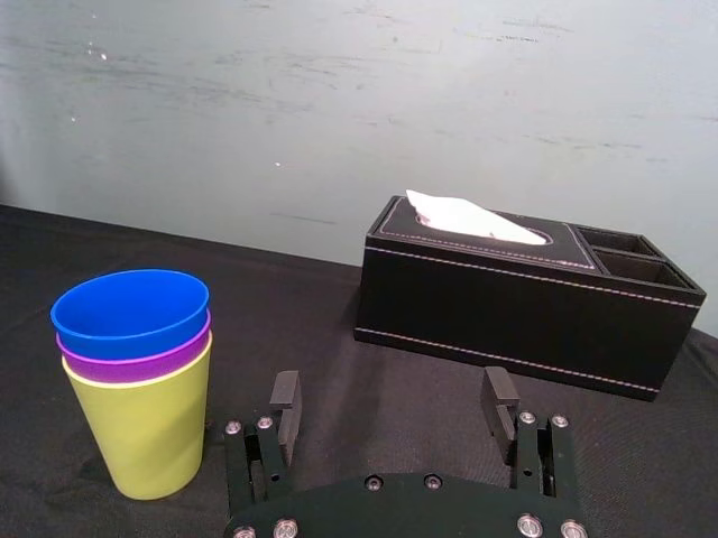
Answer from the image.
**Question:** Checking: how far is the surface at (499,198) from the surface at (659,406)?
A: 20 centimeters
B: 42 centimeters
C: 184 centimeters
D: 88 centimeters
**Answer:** B

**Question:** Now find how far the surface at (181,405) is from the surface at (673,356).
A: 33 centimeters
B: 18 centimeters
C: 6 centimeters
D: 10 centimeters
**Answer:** A

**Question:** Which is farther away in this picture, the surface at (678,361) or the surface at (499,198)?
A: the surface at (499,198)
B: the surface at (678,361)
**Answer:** A

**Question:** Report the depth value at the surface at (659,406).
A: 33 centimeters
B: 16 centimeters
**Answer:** A

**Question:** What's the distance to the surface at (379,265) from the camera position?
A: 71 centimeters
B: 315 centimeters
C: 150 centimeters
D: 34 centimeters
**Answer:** D

